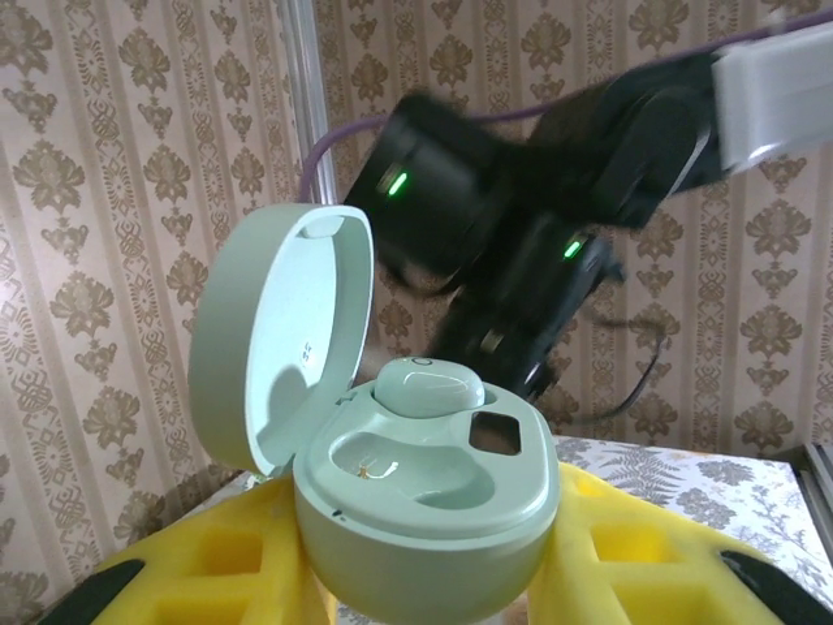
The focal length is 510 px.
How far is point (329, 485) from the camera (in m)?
0.065
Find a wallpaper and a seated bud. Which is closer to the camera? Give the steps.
Wallpaper: at (78, 194), depth ≈ 54.8 cm
Seated bud: at (427, 387), depth ≈ 9.4 cm
Comparison: 9.4 < 54.8
Answer: seated bud
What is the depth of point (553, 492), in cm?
7.0
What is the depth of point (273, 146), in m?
0.811
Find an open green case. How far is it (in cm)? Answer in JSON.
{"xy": [430, 514], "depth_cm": 6.0}
